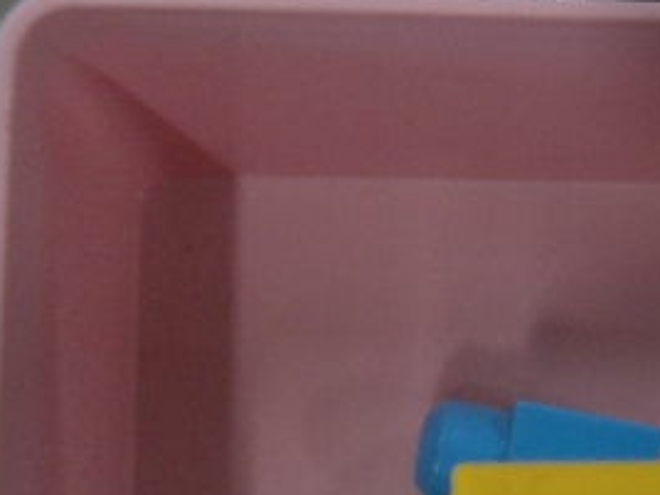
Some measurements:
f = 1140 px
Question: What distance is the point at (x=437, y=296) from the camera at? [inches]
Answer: about 12.3 inches

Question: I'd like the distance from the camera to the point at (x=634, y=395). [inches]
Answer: about 12.1 inches

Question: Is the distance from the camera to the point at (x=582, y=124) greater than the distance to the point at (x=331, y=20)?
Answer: yes

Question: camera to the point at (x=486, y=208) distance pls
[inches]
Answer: about 12.5 inches

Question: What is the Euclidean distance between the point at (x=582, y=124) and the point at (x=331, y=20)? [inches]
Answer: about 3.2 inches

